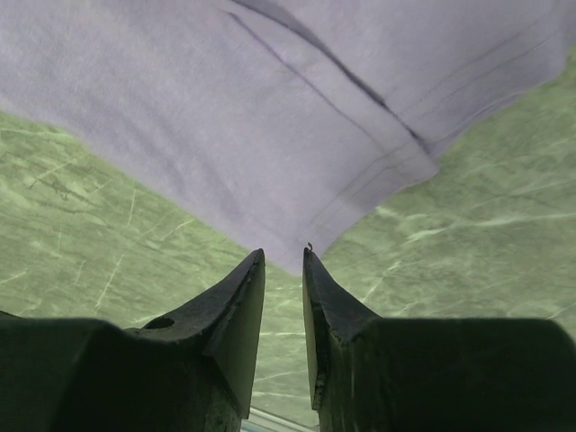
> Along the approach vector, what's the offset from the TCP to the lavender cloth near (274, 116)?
7 cm
